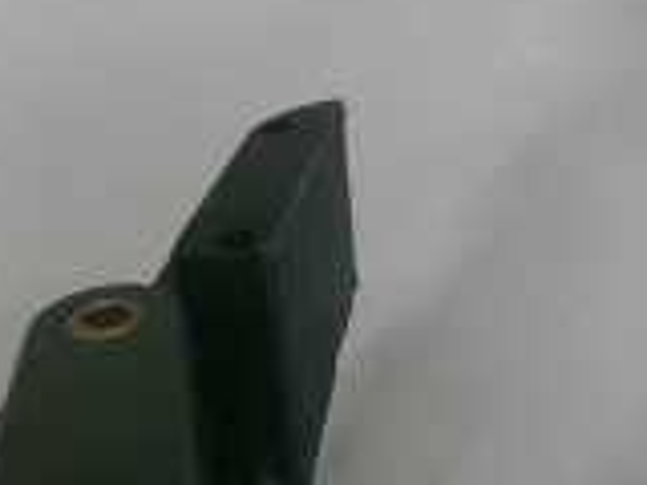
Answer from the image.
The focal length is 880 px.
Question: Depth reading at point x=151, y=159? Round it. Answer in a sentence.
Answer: Relative to the camera, point x=151, y=159 sits at a depth of 15 cm.

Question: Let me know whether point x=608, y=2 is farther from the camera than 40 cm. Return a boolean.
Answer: False

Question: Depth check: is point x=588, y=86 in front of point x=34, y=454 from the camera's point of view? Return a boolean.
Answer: False

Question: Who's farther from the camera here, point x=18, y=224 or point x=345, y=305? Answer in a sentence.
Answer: Measured from the camera, the farther of point x=18, y=224 and point x=345, y=305 is point x=18, y=224.

